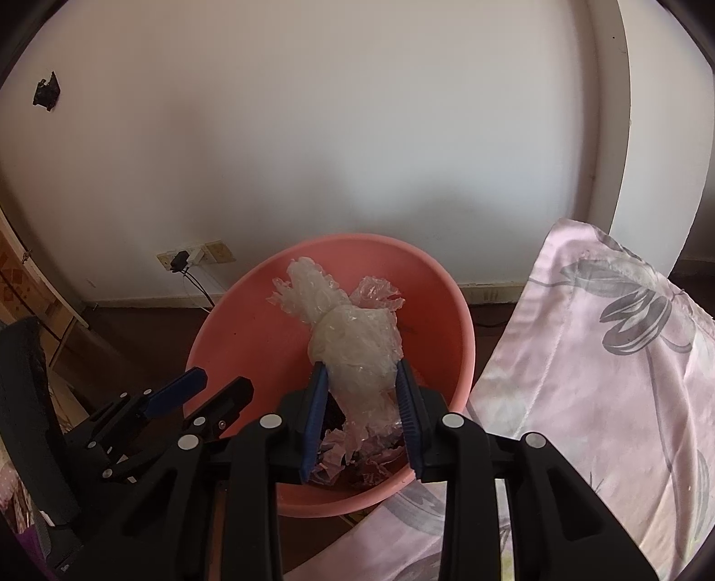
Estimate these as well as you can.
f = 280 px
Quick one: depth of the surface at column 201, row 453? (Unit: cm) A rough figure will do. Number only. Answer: 6
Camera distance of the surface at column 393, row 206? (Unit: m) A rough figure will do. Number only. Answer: 0.60
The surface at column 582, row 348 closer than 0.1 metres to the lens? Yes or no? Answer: No.
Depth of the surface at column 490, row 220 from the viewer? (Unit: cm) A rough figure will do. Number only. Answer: 56
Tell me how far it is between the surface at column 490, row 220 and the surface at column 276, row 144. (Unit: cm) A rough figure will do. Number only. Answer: 49
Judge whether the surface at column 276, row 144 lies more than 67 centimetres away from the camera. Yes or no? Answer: No.
